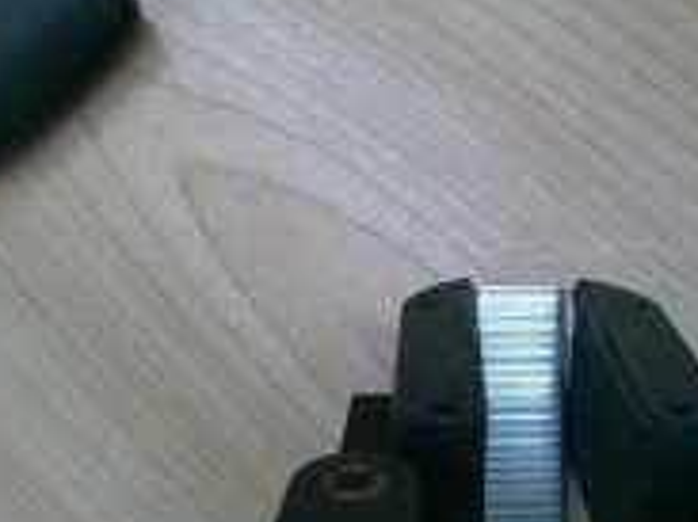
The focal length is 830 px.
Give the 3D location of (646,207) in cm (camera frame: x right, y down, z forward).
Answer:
(4.5, -0.8, 12.0)

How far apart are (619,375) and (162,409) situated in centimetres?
7.1

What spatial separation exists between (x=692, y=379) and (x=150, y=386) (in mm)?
79

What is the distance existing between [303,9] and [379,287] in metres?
0.048

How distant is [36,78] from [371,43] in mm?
51

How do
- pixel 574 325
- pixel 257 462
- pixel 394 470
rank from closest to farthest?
pixel 394 470 → pixel 574 325 → pixel 257 462

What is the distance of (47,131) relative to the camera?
139 millimetres

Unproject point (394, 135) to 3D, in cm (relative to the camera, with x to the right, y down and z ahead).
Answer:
(0.7, -1.9, 13.0)

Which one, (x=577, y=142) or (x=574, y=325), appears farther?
(x=577, y=142)

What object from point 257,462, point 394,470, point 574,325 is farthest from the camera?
point 257,462

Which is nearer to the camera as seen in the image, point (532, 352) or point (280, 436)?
point (532, 352)

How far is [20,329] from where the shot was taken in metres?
0.130

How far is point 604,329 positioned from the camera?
0.278 ft

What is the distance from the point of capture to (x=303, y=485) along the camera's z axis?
70mm

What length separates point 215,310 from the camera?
0.127 metres

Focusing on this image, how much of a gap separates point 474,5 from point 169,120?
0.170 ft

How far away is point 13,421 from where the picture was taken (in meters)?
0.127

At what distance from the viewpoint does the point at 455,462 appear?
0.240 ft

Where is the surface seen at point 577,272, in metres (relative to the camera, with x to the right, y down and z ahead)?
(0.034, 0.002, 0.119)

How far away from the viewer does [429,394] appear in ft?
0.252

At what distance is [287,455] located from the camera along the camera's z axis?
119 millimetres

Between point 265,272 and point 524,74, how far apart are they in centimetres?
5.1
